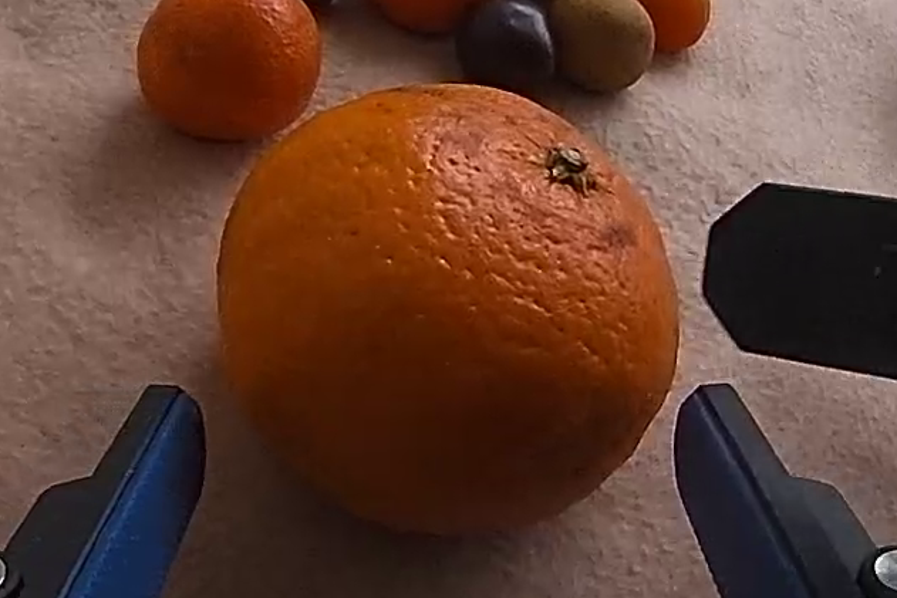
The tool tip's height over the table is 2.0 cm.
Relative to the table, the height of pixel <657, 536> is 0.0 cm.
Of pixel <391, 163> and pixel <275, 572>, pixel <275, 572> is lower.
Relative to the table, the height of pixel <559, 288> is 5.1 cm.
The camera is 13.6 cm above the table.
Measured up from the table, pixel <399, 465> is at 3.2 cm.
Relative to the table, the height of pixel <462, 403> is 4.3 cm.
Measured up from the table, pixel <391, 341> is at 4.5 cm.
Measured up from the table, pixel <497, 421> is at 4.1 cm.
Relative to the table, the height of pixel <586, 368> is 4.6 cm.
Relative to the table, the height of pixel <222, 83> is 1.8 cm.
